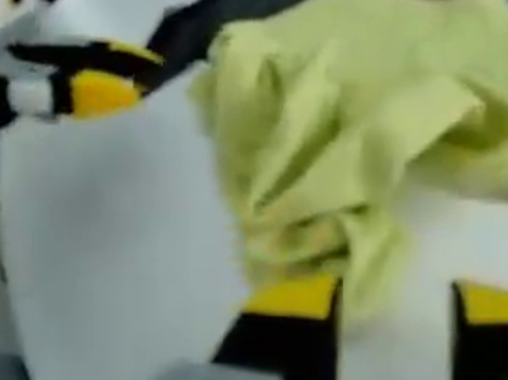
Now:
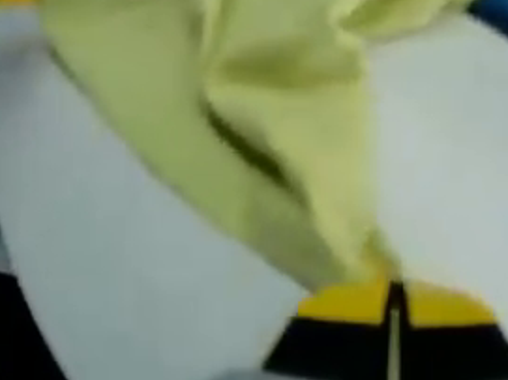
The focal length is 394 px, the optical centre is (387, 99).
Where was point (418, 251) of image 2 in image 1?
out of view
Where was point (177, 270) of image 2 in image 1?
out of view
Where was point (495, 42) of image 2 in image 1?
out of view
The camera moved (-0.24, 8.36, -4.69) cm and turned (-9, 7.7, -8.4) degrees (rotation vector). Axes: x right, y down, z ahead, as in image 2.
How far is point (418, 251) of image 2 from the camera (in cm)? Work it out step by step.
In image 1: out of view, so can't triangulate
Depth: about 14.2 cm
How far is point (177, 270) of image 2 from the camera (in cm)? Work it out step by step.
In image 1: out of view, so can't triangulate
Depth: about 13.9 cm
